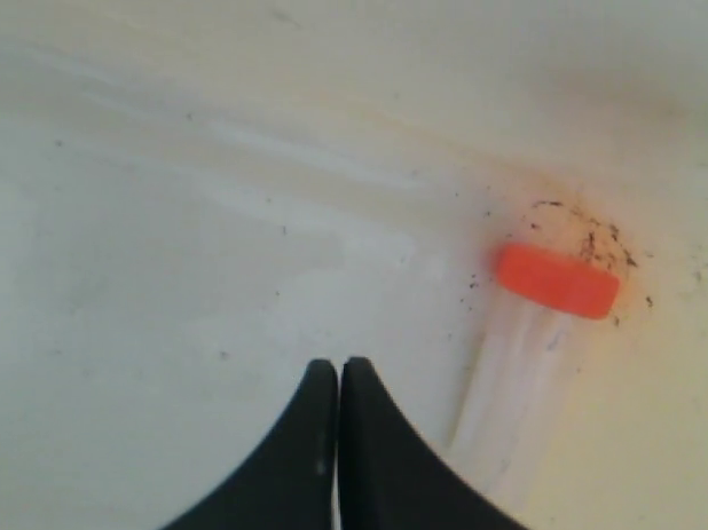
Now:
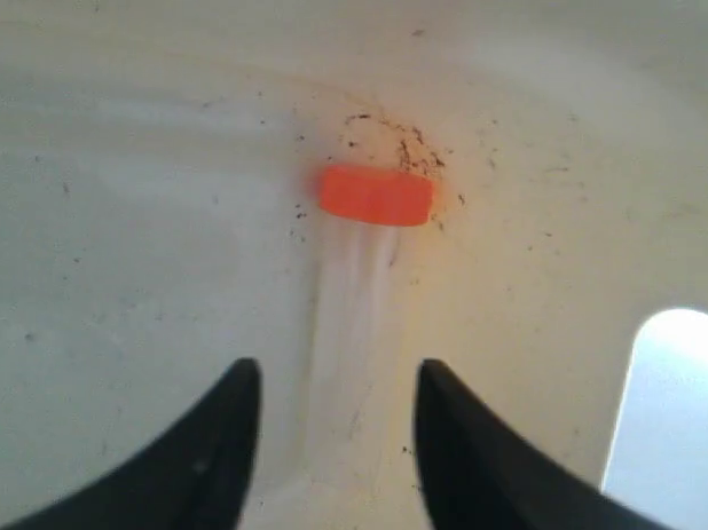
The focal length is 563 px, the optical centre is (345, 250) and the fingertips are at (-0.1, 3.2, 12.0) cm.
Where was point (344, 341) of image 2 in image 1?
[492, 413]
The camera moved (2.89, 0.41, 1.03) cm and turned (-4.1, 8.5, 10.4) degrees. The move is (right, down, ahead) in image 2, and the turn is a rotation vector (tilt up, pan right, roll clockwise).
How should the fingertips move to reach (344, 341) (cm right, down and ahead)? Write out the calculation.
Match in image 1: (492, 413)
Lens distortion: small
Without the rotation = (492, 413) rotated by (4.1, -8.5, -10.4) degrees = (426, 346)
Parallax in x = 426 - 344 = 82 px
Pixels from centre = 426 - 345 = 81 px
Depth = (focal length * move right - pixels from centre * move ahead) / parallax = (563 * 2.89 - 81 * 1.03) / 82 = (1627.07 - 83.43) / 82 = 1543.64 / 82 = 18.8 cm
Right of the camera = (x - centre x) * depth / focal length = (344 - 345) * 18.8 / 563 = 0.0 cm
Down from the camera = (y - centre y) * depth / focal length = (341 - 250) * 18.8 / 563 = 3.0 cm
From the fingertips = (right, down, depth) - fingertips = (0.0, 3.0, 18.8) - (-0.1, 3.2, 12.0) = (0.1, -0.2, 6.8) cm
Would closing now pinch that exact spot? no
